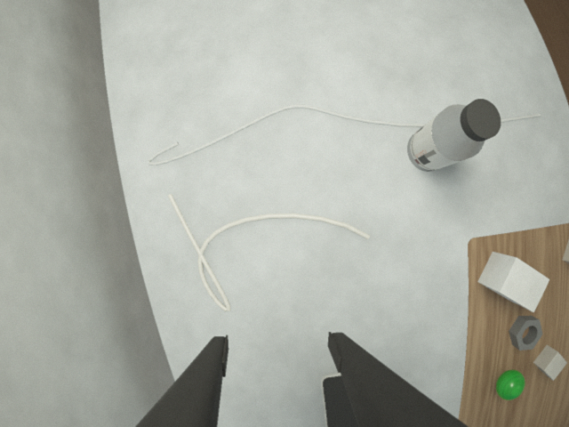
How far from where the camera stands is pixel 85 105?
1.417 ft

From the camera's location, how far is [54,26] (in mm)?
366

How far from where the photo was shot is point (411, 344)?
36.4cm

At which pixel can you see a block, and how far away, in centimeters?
(514,280), 29.9 centimeters

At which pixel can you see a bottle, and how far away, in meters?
(453, 135), 0.244 meters

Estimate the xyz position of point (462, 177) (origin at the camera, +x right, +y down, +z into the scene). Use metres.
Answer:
(0.205, -0.041, 0.357)

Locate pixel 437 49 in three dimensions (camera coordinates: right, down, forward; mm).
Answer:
(190, -197, 357)

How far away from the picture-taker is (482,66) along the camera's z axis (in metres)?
0.351

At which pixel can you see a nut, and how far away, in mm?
(530,335), 340 mm

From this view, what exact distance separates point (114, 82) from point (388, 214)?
1.265 feet

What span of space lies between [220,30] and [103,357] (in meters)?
0.429

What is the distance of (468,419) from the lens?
0.355 meters

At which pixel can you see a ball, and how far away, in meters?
(510,384), 0.317 meters

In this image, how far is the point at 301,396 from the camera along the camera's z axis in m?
0.377

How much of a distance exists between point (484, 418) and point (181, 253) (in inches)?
18.10

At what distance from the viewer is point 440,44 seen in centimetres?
35.6

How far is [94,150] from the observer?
0.439m

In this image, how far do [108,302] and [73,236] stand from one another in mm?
99
